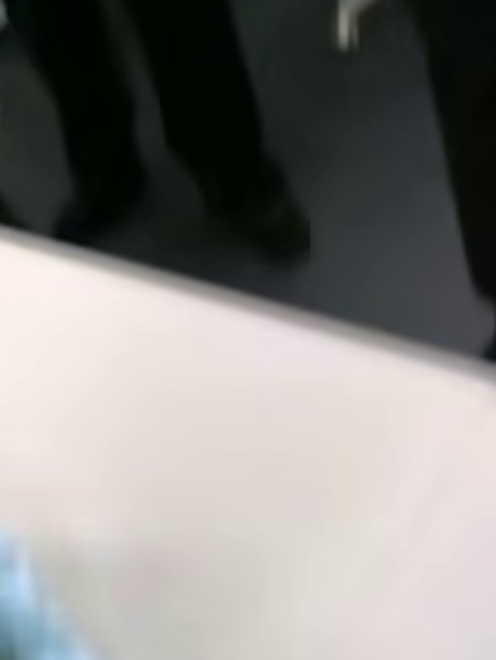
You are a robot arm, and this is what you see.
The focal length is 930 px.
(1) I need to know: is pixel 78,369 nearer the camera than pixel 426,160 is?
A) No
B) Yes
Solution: B)
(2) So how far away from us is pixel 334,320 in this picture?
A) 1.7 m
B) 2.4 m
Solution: A)
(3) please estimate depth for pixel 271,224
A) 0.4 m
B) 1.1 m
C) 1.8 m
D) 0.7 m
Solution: C)
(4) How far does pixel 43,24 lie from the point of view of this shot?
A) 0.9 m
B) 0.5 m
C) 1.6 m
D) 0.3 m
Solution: C)
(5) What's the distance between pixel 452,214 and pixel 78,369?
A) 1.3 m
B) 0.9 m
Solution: A)
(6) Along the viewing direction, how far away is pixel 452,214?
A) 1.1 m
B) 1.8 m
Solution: B)
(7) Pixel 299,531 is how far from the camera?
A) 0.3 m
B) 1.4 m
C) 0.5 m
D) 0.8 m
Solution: C)
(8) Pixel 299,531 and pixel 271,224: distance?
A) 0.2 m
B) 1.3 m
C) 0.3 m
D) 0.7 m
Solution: B)
